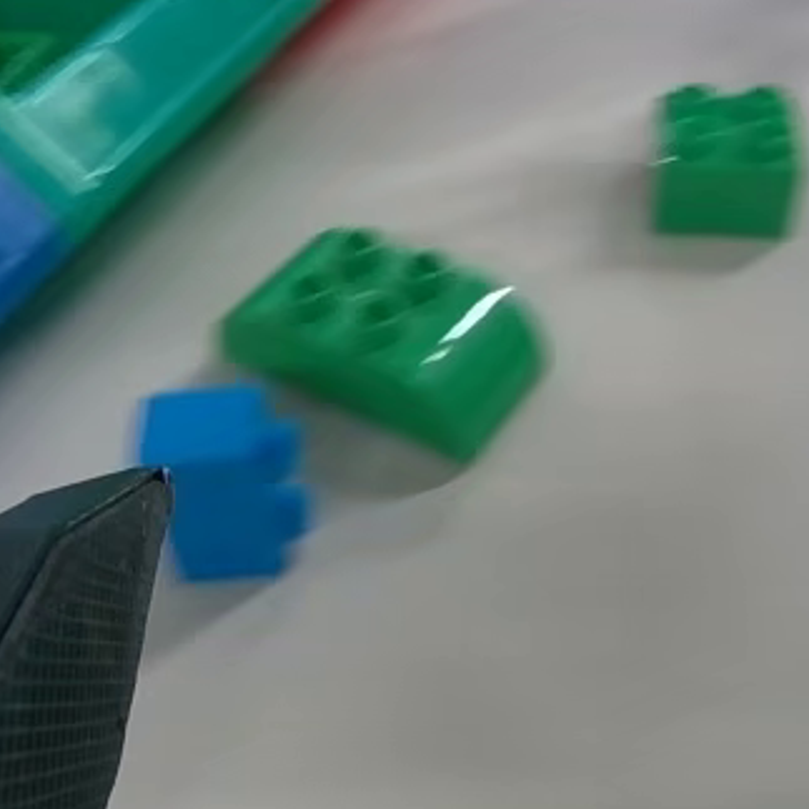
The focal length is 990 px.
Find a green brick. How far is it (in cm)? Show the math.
Location: (394, 331)
Edges: (271, 278), (526, 390)
Span in the image = √((526 − 271)² + (390 − 278)²) = 279 px
Physical span ≈ 5.4 cm
Distance = focal length × physical span / span in the image = 990 × 5.4 / 279 = 19.2 cm
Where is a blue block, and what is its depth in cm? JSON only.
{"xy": [226, 454], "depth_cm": 14.8}
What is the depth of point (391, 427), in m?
0.185
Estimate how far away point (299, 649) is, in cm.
15.5
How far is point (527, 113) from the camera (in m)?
0.263
